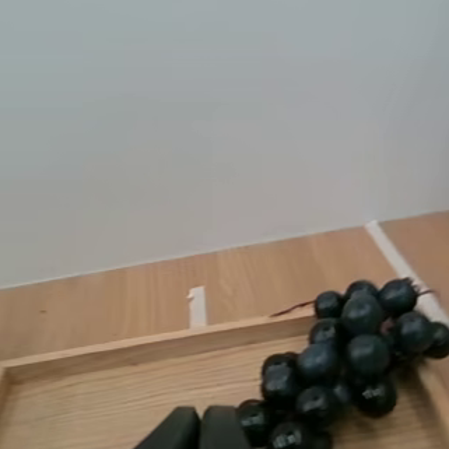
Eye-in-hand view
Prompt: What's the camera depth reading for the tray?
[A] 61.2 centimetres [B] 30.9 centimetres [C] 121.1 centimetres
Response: [B]

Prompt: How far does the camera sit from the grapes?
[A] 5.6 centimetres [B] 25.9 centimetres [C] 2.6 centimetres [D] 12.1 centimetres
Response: [B]

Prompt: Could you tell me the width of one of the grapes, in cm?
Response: 2.0 centimetres

